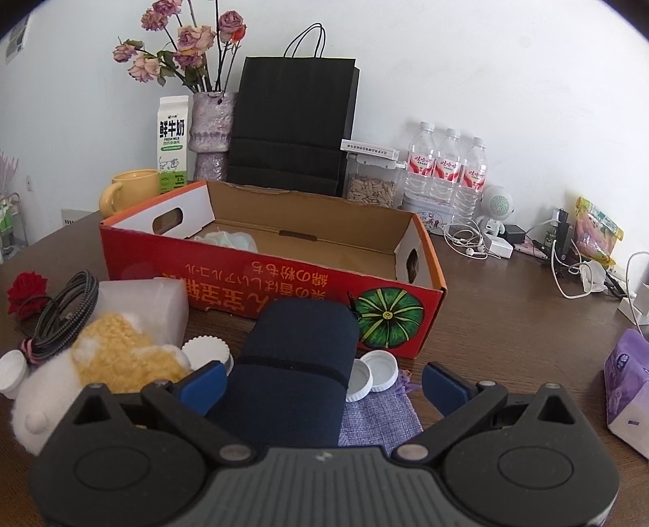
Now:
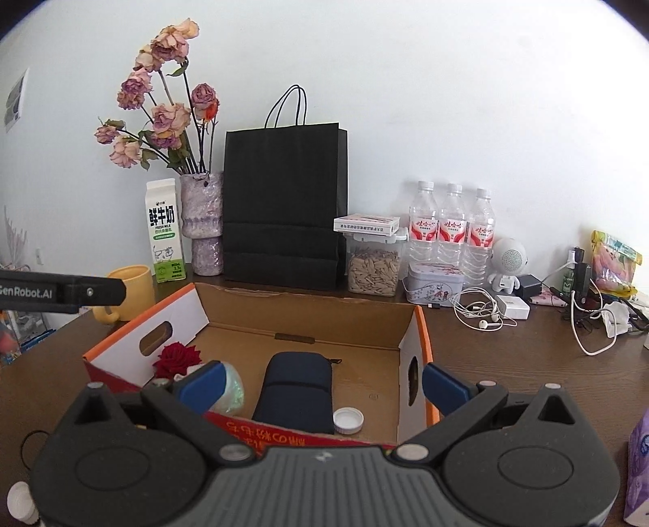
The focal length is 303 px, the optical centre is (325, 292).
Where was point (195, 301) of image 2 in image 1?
[204, 197]
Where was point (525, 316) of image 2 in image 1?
[508, 255]
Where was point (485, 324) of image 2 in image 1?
[471, 252]
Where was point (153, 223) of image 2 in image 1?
[163, 135]
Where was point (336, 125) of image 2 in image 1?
[352, 60]
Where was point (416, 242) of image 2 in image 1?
[413, 175]
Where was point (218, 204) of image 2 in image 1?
[228, 122]
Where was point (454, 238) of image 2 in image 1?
[448, 177]
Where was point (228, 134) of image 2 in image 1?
[247, 59]
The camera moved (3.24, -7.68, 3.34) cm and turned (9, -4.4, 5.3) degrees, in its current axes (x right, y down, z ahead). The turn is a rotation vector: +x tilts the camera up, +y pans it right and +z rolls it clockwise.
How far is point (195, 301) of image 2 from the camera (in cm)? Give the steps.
Match in image 1: (204, 197)
Lens distortion: too large to triangulate
Depth: about 42.7 cm
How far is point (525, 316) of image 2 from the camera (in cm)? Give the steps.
Match in image 1: (508, 255)
Lens distortion: too large to triangulate
Depth: about 48.1 cm
